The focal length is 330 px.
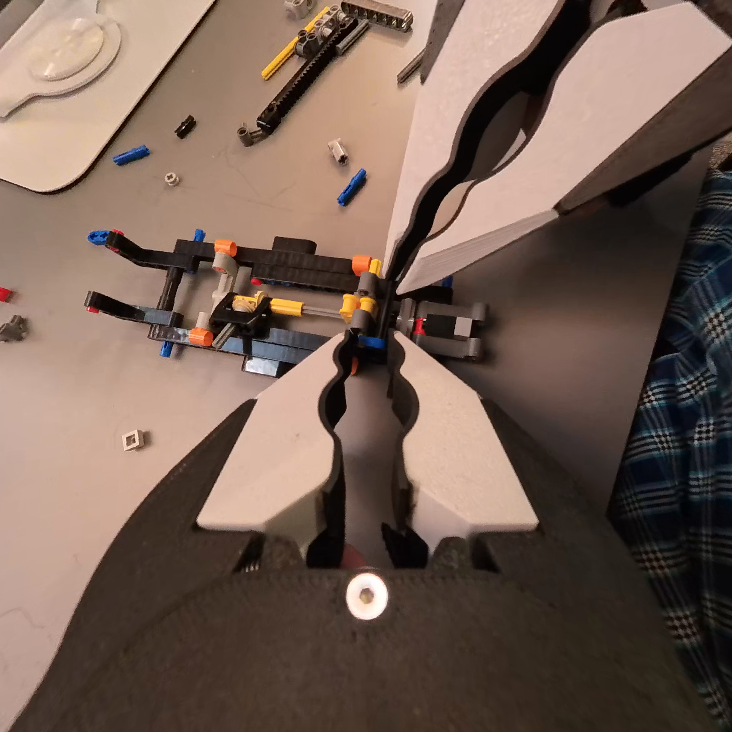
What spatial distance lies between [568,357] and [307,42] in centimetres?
26.0

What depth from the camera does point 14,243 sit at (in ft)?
0.722

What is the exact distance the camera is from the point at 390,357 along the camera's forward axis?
128mm

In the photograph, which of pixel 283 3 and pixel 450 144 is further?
pixel 283 3

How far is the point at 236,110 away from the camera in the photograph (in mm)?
226

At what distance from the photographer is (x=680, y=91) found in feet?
0.241

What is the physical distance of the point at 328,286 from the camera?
0.163 meters

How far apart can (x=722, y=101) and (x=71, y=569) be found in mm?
275

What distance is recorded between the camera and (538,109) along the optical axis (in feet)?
0.398

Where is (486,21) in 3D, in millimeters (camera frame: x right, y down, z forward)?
(33, -94, 90)

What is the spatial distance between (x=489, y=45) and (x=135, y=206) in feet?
0.721

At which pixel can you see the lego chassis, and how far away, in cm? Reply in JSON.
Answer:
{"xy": [274, 299], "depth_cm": 16.4}

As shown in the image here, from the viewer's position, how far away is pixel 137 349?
0.182m

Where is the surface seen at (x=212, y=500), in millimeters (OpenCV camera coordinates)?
(-31, 28, 67)

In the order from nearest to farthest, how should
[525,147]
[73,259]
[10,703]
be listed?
[525,147]
[10,703]
[73,259]

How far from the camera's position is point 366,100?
0.691 ft

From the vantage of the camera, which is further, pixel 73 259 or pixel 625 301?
pixel 73 259

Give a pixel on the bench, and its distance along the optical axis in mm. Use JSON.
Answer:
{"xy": [105, 528], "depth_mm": 156}

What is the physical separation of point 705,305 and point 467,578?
0.134m
